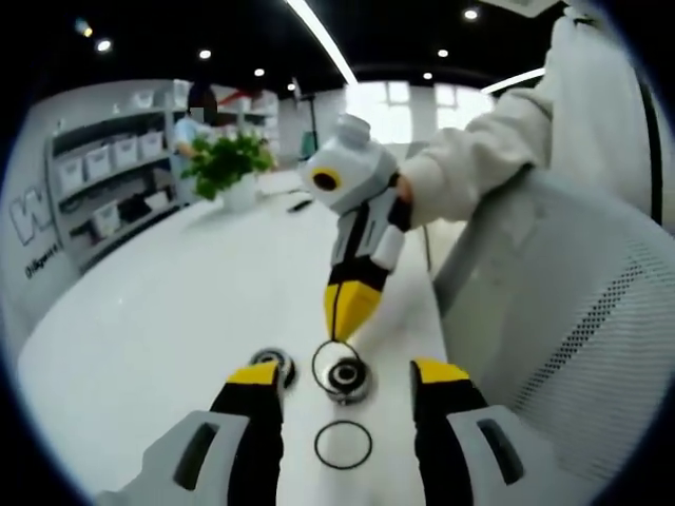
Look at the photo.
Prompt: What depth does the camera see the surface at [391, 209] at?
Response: about 7.0 in

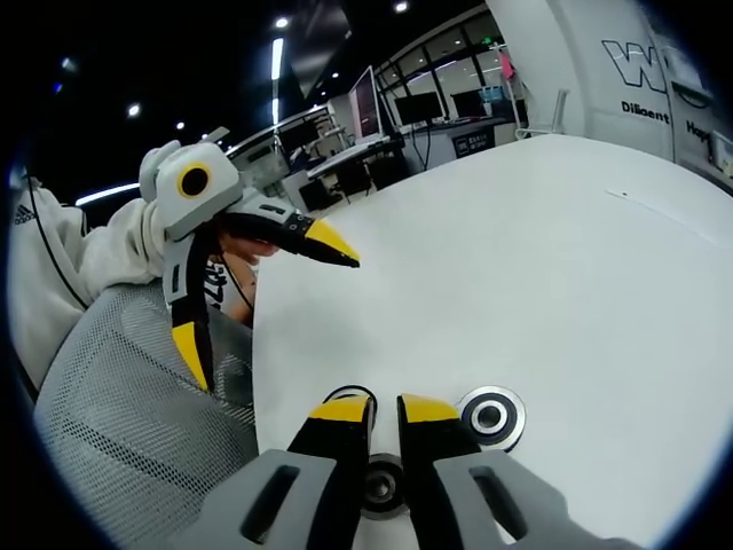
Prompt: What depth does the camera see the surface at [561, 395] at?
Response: about 4.2 in

